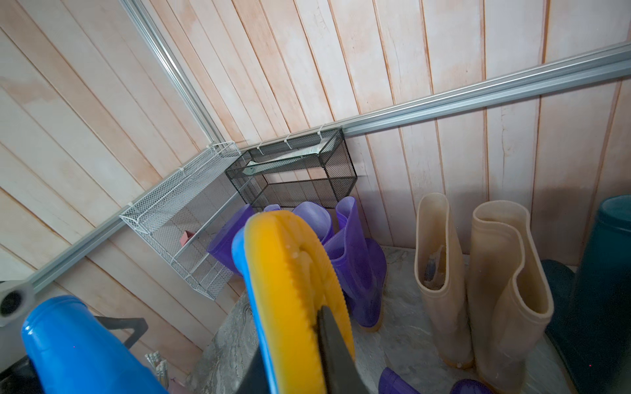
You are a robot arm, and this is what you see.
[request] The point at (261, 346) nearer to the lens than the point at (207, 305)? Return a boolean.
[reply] true
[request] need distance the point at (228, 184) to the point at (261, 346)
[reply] about 27.9 inches
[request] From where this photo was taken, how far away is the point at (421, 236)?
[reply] about 13.2 inches
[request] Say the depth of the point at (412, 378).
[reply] about 16.6 inches
